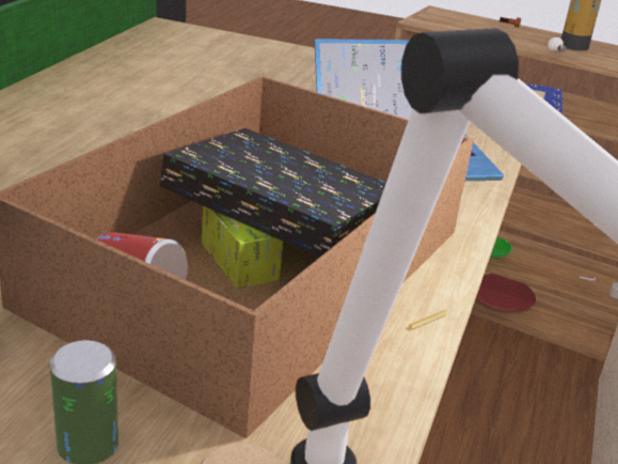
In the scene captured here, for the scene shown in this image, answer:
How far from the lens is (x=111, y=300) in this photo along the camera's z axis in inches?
38.10

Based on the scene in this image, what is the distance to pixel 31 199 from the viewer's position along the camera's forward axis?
42.16 inches

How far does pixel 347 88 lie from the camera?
5.561 feet

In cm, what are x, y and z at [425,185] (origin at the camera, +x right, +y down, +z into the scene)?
(8.5, -3.4, 61.1)

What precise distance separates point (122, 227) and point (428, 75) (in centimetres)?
80.3

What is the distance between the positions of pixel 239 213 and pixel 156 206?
203mm

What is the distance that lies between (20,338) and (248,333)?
35.6 centimetres

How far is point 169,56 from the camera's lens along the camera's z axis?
2.038 metres

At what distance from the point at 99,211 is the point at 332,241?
34.9cm

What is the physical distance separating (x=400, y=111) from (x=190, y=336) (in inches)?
36.88

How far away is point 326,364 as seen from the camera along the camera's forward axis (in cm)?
78.6

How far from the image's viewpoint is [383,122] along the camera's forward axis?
1.373 meters

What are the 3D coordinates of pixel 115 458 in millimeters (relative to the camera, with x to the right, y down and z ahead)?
(-208, 244, 890)

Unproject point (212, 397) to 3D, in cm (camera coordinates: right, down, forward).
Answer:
(-10.9, 18.6, 93.7)

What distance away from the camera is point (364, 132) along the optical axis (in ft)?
4.592

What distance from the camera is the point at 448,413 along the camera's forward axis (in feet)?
7.138

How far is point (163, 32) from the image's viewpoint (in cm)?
219.8
